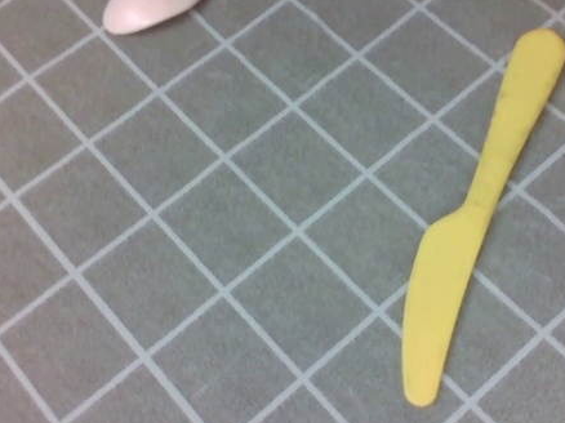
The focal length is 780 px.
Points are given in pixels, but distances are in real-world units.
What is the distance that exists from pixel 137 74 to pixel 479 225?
0.551 ft

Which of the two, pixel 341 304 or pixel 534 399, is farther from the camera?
pixel 341 304

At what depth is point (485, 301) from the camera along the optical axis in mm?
294

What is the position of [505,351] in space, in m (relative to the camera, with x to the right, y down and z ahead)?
(0.082, 0.052, 0.284)

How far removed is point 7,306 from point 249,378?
10.2 cm

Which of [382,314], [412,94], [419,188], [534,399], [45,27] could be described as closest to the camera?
[534,399]

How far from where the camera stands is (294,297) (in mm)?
304

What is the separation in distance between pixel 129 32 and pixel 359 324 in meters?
0.179

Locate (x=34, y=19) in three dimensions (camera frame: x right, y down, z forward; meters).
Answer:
(-0.117, -0.090, 0.383)

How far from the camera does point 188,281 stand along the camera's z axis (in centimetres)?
31.2

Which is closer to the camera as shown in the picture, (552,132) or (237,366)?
(237,366)

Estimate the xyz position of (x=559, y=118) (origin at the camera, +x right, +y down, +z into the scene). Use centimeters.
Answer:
(11.7, -4.0, 32.8)

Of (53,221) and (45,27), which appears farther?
(45,27)

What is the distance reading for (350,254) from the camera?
0.309m

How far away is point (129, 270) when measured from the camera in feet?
1.041

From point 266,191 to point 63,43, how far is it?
4.98 inches

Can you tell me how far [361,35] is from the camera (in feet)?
1.179

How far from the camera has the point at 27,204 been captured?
0.336 meters

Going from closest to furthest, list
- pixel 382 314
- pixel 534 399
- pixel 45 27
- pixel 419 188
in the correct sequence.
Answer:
1. pixel 534 399
2. pixel 382 314
3. pixel 419 188
4. pixel 45 27

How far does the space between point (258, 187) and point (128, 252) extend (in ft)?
0.194

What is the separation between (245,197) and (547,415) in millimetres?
145

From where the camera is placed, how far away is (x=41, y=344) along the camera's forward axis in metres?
0.307

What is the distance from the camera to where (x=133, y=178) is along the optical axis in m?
0.337
